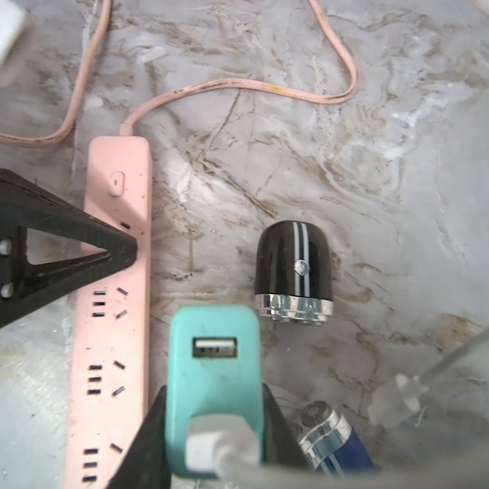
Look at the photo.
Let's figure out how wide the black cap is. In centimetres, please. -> 5.3 cm
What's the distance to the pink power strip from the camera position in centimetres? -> 17.3 cm
